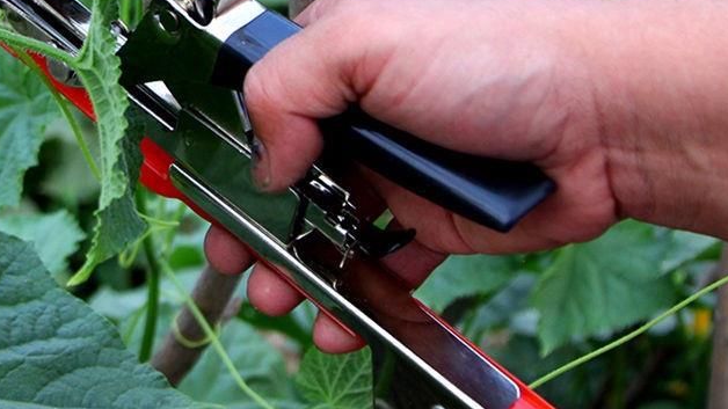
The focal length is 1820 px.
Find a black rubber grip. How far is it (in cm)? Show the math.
Location: (401, 148)
Edge pixels: (223, 44), (526, 213)
Size in the image = sqrt((526 - 223)**2 + (213 - 44)**2) = 347 px
Real size ~ 10.8 cm
Depth = focal length * real size / size in the image = 1820 * 10.8 / 347 = 56.6 cm
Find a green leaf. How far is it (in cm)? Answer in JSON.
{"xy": [109, 124], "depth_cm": 56.1}
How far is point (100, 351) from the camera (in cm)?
68.4
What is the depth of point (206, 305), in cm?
78.5
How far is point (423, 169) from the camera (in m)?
0.56
